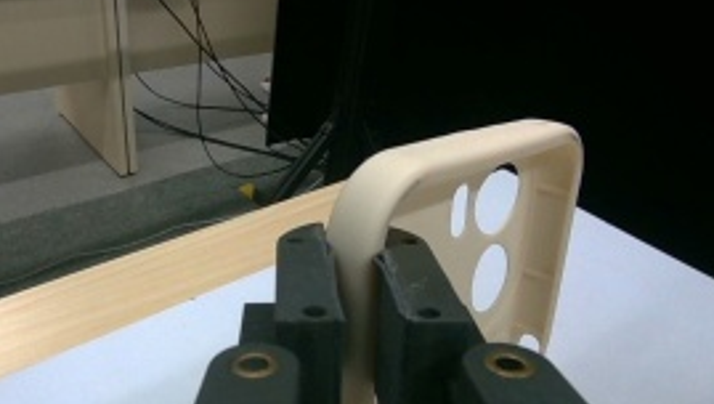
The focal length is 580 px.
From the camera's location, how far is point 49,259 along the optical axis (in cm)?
141.7

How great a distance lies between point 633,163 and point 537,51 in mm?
291

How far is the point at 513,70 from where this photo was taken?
127.7 centimetres

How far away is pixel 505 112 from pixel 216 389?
4.311 feet

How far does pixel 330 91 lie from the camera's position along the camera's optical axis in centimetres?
159.6

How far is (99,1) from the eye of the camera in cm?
148.2

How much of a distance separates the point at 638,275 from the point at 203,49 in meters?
1.441

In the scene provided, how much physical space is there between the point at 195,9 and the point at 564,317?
56.82 inches

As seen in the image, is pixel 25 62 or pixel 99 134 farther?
pixel 99 134

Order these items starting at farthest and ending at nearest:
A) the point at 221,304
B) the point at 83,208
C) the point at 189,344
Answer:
the point at 83,208 > the point at 221,304 > the point at 189,344

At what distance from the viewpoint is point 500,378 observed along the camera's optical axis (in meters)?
0.070

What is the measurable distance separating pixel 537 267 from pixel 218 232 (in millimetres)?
374

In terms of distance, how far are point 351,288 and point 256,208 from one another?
1673 mm

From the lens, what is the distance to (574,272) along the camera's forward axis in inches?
20.45

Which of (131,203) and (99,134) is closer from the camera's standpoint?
(131,203)

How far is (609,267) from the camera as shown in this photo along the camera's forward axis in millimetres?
535

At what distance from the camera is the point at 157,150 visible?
194.6cm

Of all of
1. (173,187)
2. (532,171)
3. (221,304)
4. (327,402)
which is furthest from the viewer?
(173,187)

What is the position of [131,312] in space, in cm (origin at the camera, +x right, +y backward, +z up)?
(-17.4, -42.7, -8.5)

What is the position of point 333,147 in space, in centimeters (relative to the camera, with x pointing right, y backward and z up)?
(-7.0, -163.0, 15.1)

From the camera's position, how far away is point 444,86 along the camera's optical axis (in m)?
1.411

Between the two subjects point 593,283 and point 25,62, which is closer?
point 593,283

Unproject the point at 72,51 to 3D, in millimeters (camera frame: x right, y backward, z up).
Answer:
(-765, -1508, 405)
